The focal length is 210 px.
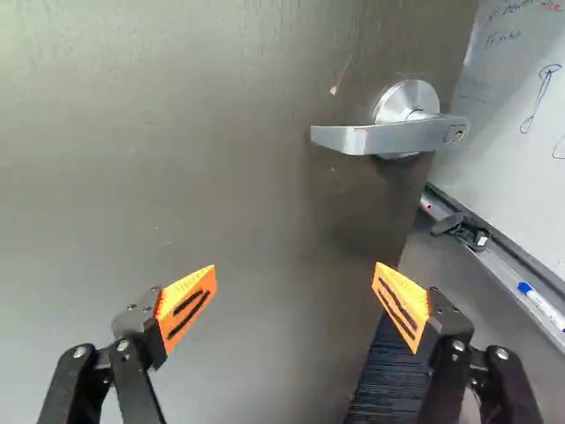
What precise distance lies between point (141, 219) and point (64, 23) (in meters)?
0.156

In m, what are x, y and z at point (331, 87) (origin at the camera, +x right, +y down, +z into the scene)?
(0.041, -0.130, 0.205)

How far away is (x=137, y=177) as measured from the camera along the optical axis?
192 mm

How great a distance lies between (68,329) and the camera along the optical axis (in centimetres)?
24.0

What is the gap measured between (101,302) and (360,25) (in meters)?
0.394

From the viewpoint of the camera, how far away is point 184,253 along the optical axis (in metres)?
0.239

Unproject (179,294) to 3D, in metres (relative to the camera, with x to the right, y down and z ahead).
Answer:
(-0.072, 0.048, 0.136)

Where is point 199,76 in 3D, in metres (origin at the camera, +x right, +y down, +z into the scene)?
(-0.074, -0.120, 0.173)

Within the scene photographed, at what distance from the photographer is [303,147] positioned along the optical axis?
0.224 metres

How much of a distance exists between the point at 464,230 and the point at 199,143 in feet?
2.512

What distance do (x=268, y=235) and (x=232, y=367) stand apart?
0.833 feet

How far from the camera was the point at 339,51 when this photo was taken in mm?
193

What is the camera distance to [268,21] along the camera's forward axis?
0.169m

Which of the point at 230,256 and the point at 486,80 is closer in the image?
the point at 230,256

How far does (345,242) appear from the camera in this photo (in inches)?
11.89

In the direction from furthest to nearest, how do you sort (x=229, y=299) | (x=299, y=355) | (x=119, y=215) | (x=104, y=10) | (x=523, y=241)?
1. (x=523, y=241)
2. (x=299, y=355)
3. (x=229, y=299)
4. (x=119, y=215)
5. (x=104, y=10)

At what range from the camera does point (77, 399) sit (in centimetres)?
7.9

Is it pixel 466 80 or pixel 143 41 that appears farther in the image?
pixel 466 80

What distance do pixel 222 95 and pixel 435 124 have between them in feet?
0.621

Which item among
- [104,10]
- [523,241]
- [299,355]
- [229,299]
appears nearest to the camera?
[104,10]

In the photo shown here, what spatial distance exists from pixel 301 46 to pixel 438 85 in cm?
16.7

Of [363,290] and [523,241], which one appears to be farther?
[523,241]

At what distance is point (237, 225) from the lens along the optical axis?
24.2cm
